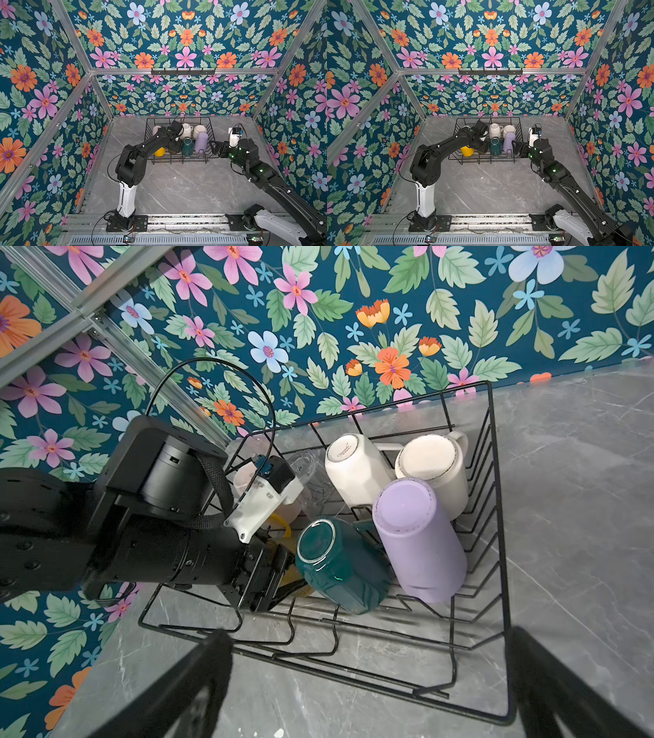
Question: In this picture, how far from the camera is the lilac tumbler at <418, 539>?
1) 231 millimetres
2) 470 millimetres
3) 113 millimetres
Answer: 1)

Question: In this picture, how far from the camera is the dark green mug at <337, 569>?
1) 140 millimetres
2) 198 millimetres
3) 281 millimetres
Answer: 3)

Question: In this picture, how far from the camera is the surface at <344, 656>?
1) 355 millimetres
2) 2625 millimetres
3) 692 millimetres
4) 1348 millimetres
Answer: 1)

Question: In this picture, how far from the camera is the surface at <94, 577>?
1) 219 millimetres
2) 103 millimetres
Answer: 1)

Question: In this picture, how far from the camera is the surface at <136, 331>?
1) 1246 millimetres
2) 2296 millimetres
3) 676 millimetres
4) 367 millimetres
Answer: 3)

